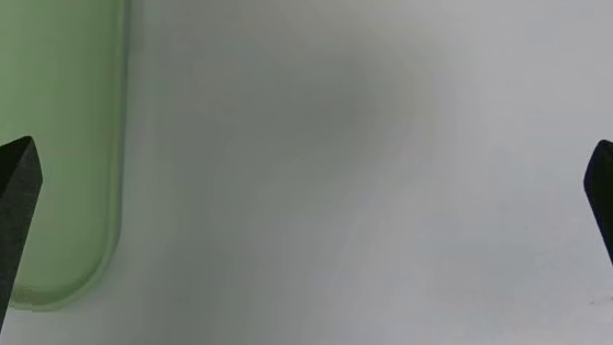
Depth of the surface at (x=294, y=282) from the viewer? 11.4 in.
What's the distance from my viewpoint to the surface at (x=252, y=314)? 11.5 in.
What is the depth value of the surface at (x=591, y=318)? 10.9 in.
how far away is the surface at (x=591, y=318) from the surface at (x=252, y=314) 5.2 in.
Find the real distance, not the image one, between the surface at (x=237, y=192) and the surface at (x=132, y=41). 3.1 in.
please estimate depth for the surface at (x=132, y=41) 11.9 in.
